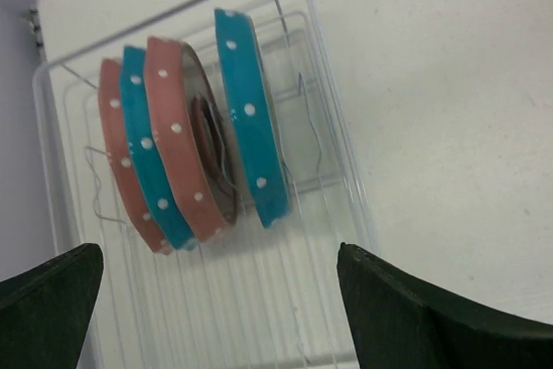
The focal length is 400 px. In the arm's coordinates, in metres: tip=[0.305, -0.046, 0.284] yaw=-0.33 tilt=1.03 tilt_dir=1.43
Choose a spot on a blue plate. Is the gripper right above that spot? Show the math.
Blue plate: pixel (243, 74)
Where the gripper would land: (311, 251)
Offset right in the image ≈ -0.017 m
Offset up in the image ≈ 0.116 m
Image right, in the arm's axes = (cos(yaw), sin(yaw)) = (cos(-0.33), sin(-0.33)) = (0.946, -0.324)
Image up, in the arm's axes = (-sin(yaw), cos(yaw)) = (0.324, 0.946)
Move = offset right × image right + offset up × image up = -0.017 × (0.946, -0.324) + 0.116 × (0.324, 0.946) = (0.022, 0.115) m
New position = tip + move = (0.305, -0.046) + (0.022, 0.115) = (0.327, 0.069) m
Length of the move = √(0.022² + 0.115²) = 0.117 m
Lined up (within 0.02 m)? 0.117 ≥ 0.02, so no
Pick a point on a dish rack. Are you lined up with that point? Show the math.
Dish rack: pixel (225, 331)
Where the gripper would land: (311, 251)
Offset right in the image ≈ -0.099 m
Offset up in the image ≈ -0.089 m
Image right, in the arm's axes = (cos(yaw), sin(yaw)) = (cos(-0.33), sin(-0.33)) = (0.946, -0.324)
Image up, in the arm's axes = (-sin(yaw), cos(yaw)) = (0.324, 0.946)
Move = offset right × image right + offset up × image up = -0.099 × (0.946, -0.324) + (-0.089) × (0.324, 0.946) = (-0.122, -0.052) m
New position = tip + move = (0.305, -0.046) + (-0.122, -0.052) = (0.183, -0.098) m
Length of the move = √((-0.122)² + (-0.052)²) = 0.133 m
Lined up (within 0.02 m)? 0.133 ≥ 0.02, so no
